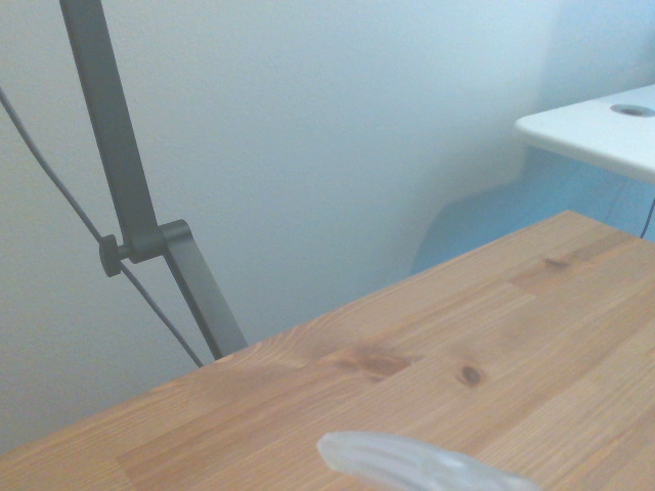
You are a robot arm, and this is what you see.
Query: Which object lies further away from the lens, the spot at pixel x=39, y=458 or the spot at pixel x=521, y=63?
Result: The spot at pixel x=521, y=63.
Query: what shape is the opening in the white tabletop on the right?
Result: it's round.
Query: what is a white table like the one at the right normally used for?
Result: it's normally used for working at or putting things on.
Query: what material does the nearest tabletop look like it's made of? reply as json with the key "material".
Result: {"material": "wood"}
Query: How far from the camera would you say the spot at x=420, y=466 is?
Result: Approx. 358 mm.
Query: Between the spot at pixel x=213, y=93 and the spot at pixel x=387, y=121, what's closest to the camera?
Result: The spot at pixel x=213, y=93.
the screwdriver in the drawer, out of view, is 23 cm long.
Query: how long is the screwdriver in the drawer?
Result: the screwdriver in the drawer is 23 cm long.
